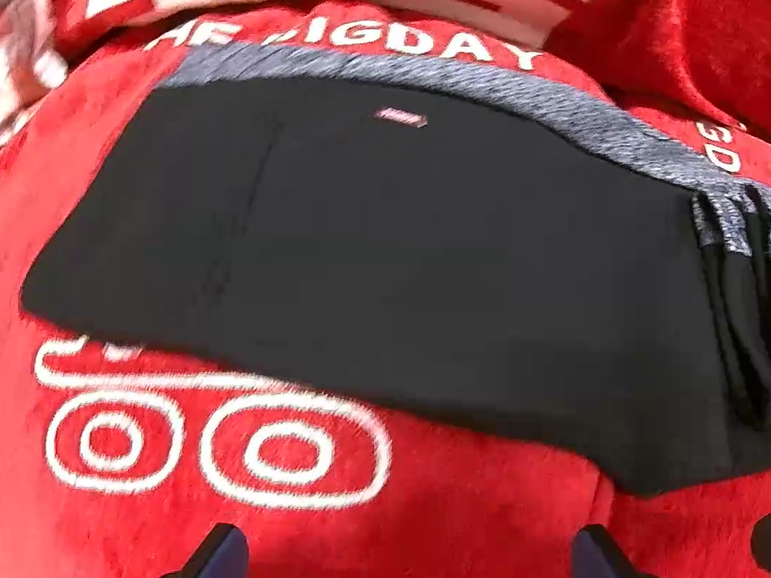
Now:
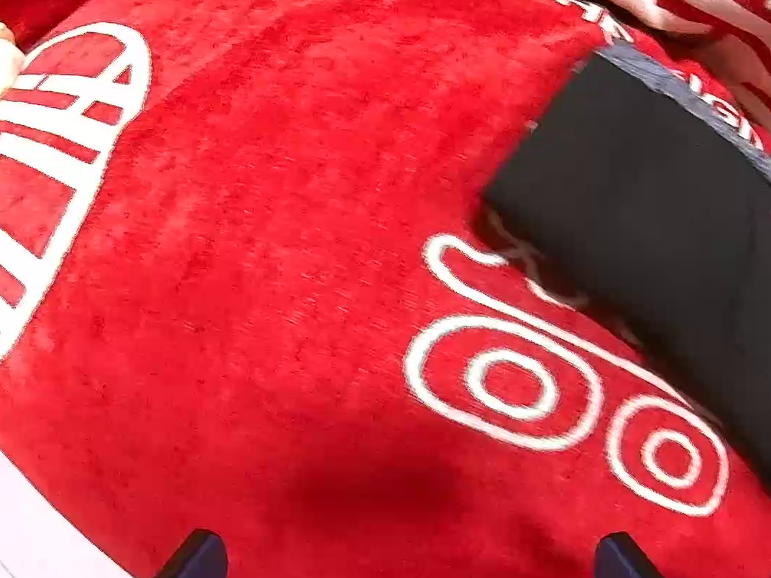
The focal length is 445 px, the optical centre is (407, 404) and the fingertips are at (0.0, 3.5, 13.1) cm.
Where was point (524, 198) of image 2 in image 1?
[37, 299]
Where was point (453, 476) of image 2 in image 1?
[92, 532]
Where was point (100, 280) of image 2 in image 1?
out of view
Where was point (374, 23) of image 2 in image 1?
[16, 173]
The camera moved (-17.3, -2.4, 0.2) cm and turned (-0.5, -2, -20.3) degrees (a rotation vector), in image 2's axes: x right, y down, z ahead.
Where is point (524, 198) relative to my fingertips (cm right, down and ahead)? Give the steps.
Match in image 1: (37, 299)
Lens distortion: too large to triangulate
Depth by eye: about 15.4 cm
Right of the camera: about 4.5 cm
Down from the camera: about -7.9 cm
From the fingertips = (right, down, depth) - fingertips = (4.5, -7.9, 15.4) - (0.0, 3.5, 13.1) = (4.5, -11.4, 2.3) cm
Between the fingers? no
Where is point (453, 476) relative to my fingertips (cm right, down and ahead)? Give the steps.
Match in image 1: (92, 532)
Lens distortion: too large to triangulate
Depth by eye: about 17.4 cm
Right of the camera = (x - centre x) * depth / focal length = (453 - 407) * 17.4 / 445 = 1.8 cm
Down from the camera = (y - centre y) * depth / focal length = (476 - 404) * 17.4 / 445 = 2.8 cm
From the fingertips = (right, down, depth) - fingertips = (1.8, 2.8, 17.4) - (0.0, 3.5, 13.1) = (1.8, -0.7, 4.3) cm
Between the fingers? no
